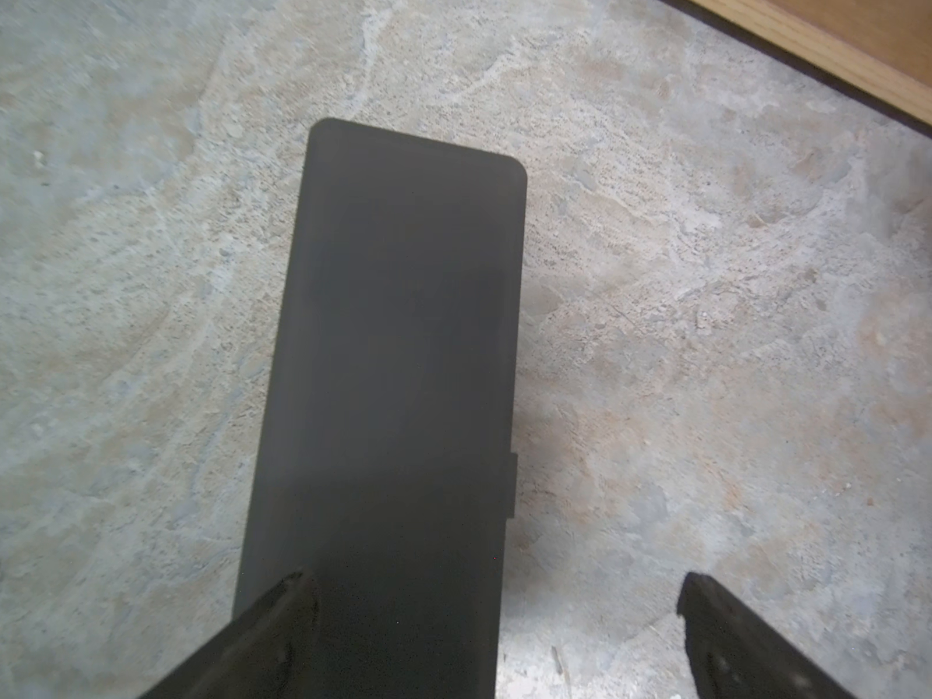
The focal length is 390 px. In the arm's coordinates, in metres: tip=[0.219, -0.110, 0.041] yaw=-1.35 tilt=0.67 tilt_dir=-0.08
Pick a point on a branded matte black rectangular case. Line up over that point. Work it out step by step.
Branded matte black rectangular case: at (387, 464)
Going straight down, the gripper lands at: (493, 570)
Gap right in the image ≈ -0.030 m
Gap up in the image ≈ 0.027 m
Image right, in the arm's axes = (cos(yaw), sin(yaw)) = (cos(-1.35), sin(-1.35)) = (0.219, -0.976)
Image up, in the arm's axes = (-sin(yaw), cos(yaw)) = (0.976, 0.219)
Move = gap right × image right + gap up × image up = -0.030 × (0.219, -0.976) + 0.027 × (0.976, 0.219) = (0.020, 0.035) m
Target = tip + move = (0.219, -0.110) + (0.020, 0.035) = (0.239, -0.075) m
Distance to move = √(0.020² + 0.035²) = 0.040 m
Already lined up (within 0.02 m)? 0.040 ≥ 0.02, so no
